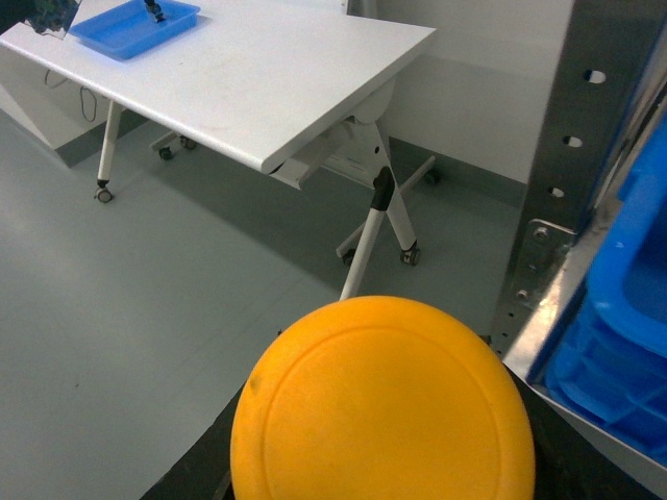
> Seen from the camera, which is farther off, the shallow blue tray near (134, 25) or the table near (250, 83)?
the shallow blue tray
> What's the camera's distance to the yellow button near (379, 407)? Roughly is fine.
63 millimeters
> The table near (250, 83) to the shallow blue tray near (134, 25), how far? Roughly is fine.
594 millimeters
